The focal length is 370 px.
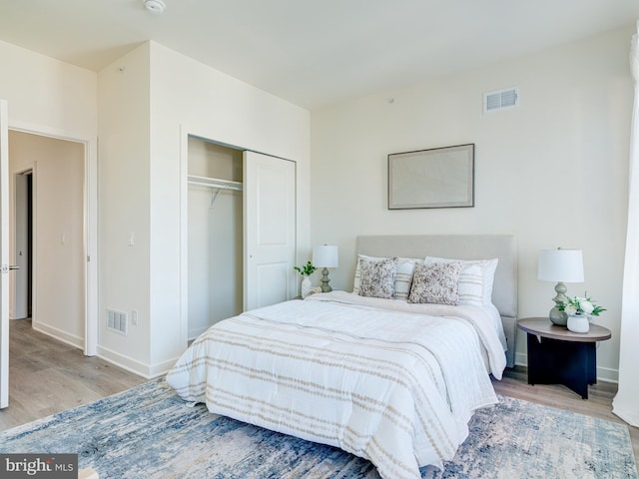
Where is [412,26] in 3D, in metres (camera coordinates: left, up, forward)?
(-0.71, 1.62, 2.85)

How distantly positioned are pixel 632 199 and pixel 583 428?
5.08ft

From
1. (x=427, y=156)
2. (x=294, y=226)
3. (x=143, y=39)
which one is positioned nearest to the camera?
(x=143, y=39)

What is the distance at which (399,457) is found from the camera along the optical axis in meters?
1.62

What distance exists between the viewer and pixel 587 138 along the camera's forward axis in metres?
3.06

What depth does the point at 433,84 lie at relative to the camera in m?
3.83

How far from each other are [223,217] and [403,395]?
329cm

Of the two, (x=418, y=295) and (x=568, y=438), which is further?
(x=418, y=295)

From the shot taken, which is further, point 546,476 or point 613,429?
point 613,429

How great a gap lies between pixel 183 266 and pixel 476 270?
100 inches

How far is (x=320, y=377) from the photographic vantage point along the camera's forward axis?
6.31ft

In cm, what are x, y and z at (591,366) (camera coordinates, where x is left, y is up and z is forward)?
(-202, -95, 278)

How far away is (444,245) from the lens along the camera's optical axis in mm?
3654

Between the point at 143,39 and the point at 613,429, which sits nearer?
the point at 613,429

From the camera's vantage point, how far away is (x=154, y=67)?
3121 mm

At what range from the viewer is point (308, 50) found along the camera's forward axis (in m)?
3.24

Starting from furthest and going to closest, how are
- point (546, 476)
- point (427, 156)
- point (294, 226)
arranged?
point (294, 226) > point (427, 156) > point (546, 476)

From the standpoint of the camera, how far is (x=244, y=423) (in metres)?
2.32

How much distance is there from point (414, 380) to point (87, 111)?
3.76 meters

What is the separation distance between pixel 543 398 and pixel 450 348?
44.9 inches

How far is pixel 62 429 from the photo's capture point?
2240 mm

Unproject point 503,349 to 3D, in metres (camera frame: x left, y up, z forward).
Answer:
(-1.50, -0.90, 3.06)

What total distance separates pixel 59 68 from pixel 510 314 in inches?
182
